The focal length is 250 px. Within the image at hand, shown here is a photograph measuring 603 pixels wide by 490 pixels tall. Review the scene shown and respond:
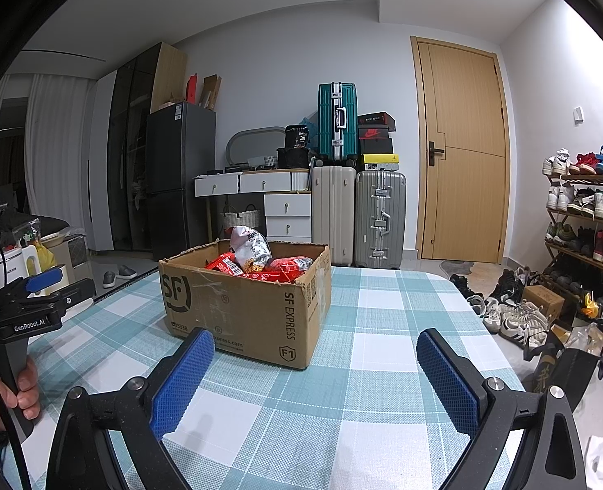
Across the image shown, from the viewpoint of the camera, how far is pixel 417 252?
101.56 inches

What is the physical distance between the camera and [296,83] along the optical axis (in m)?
2.311

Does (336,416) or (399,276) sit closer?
(336,416)

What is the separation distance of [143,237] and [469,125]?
3937 mm

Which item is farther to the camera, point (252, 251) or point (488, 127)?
point (488, 127)

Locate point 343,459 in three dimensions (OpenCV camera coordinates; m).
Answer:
(0.033, 0.180, 0.152)

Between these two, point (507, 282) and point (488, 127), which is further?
point (488, 127)

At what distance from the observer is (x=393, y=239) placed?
2.096m

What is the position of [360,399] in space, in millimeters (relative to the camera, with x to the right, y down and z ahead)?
(61, 162, 224)

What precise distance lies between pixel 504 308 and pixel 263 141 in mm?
2512

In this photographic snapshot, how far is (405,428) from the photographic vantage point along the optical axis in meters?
0.176

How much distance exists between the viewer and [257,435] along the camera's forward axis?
0.591 feet

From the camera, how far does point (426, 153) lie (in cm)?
235.8

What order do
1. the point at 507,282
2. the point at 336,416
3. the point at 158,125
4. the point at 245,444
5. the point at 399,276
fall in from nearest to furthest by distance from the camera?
the point at 245,444
the point at 336,416
the point at 399,276
the point at 507,282
the point at 158,125

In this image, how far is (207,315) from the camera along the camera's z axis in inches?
11.69

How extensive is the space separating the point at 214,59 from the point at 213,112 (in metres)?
0.918

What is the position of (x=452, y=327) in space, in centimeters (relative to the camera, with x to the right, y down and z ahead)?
(24.5, 13.0, 33.9)

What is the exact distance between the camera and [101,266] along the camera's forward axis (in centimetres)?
218.1

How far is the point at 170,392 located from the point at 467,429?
0.095m

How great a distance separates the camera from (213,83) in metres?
2.216

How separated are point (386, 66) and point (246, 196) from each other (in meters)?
2.136

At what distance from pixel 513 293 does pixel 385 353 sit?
1729 millimetres

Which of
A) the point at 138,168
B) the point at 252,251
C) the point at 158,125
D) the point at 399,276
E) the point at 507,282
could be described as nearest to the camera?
the point at 252,251
